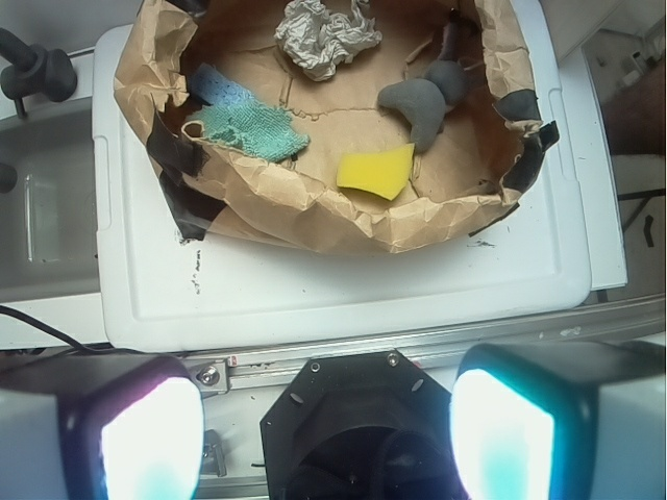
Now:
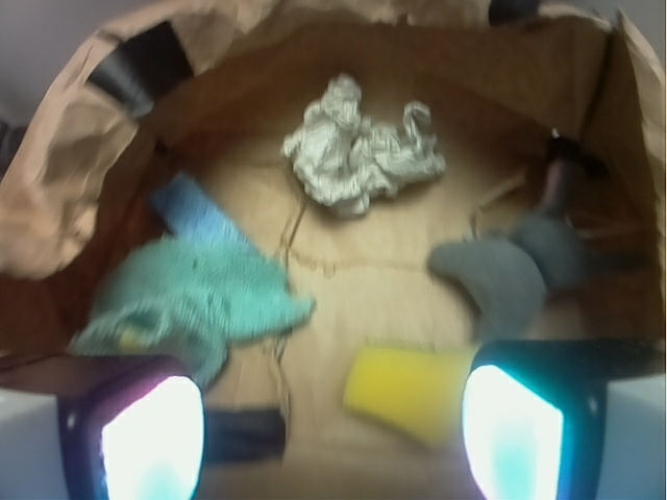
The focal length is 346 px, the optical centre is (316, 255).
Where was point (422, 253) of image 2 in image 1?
[373, 98]
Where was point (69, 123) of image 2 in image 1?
[162, 23]
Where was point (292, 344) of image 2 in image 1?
[299, 163]
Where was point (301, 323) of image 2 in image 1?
[303, 149]
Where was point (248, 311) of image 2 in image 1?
[269, 145]
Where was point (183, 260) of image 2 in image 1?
[222, 118]
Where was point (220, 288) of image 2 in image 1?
[249, 131]
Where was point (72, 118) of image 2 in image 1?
[163, 20]
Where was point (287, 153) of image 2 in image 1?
[279, 36]
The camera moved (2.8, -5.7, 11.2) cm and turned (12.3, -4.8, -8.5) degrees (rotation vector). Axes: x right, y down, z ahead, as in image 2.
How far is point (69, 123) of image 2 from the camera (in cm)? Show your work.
Same point in image 1: (162, 23)
Lens distortion: too large to triangulate
Estimated depth ~ 10.9 cm
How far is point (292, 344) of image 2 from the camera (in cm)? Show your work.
Same point in image 1: (299, 163)
Lens distortion: small
Without the rotation = (299, 163) rotated by (-12.3, 4.8, 8.5) degrees = (336, 240)
Disparity in y = 240 - 344 = -104 px
Pixels from centre = 240 - 255 = -15 px
Depth = (focal length * move down - pixels from centre * move ahead) / disparity = (346 * (-5.7) - (-15) * 11.2) / (-104) = (-1972.2 - (-168)) / (-104) = -1804.2 / (-104) = 17.3 cm
